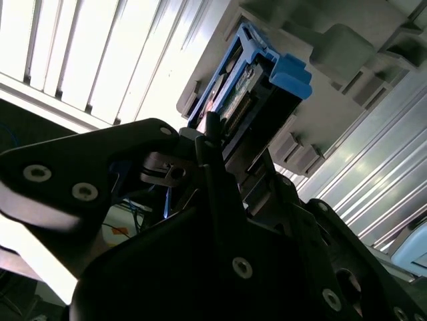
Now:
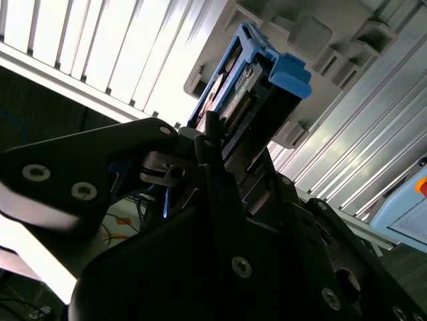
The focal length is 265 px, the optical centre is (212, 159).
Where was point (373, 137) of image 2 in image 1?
[398, 162]
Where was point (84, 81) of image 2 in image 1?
[59, 98]
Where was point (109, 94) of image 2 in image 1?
[89, 113]
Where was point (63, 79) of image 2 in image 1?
[36, 95]
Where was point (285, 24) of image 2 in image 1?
[300, 32]
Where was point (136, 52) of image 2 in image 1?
[120, 64]
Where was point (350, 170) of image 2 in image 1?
[370, 197]
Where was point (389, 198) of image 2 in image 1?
[417, 231]
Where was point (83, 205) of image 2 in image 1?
on the gripper
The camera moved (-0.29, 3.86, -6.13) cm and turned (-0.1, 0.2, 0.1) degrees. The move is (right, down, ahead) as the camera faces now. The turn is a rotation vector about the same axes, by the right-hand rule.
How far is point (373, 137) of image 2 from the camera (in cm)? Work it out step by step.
In image 1: (398, 162)
Lens distortion: small
Without the rotation = (398, 162) rotated by (0.1, -0.2, -0.1) degrees = (397, 161)
Disparity in x = 397 - 373 = 24 px
Pixels from centre = 397 - 212 = 185 px
Depth = (focal length × move right - pixels from centre × move ahead) / disparity = (265 × (-0.29) - 185 × (-6.13)) / 24 = (-76.85 - (-1134.05)) / 24 = 1057.2 / 24 = 44.1 cm
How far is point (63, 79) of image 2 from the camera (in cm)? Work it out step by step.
In image 1: (36, 95)
Lens distortion: small
Without the rotation = (36, 95) rotated by (0.1, -0.2, -0.1) degrees = (34, 95)
Disparity in x = 34 - 63 = -29 px
Pixels from centre = 34 - 212 = -178 px
Depth = (focal length × move right - pixels from centre × move ahead) / disparity = (265 × (-0.29) - (-178) × (-6.13)) / (-29) = (-76.85 - 1091.14) / (-29) = -1167.99 / (-29) = 40.3 cm
